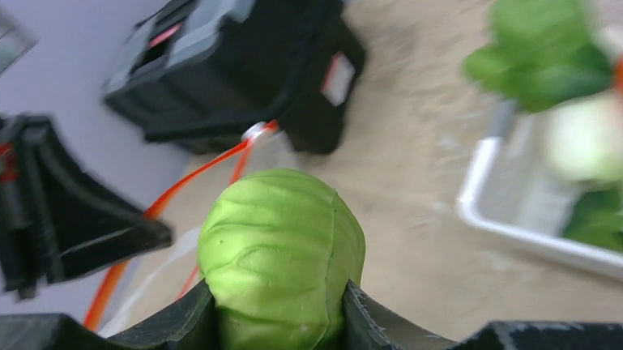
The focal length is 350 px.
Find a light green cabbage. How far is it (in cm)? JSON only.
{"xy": [283, 240], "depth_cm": 10.8}
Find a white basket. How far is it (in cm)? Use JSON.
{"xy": [516, 202], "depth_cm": 28.6}
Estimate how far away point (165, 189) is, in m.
0.746
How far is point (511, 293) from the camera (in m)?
0.276
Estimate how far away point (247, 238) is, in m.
0.108
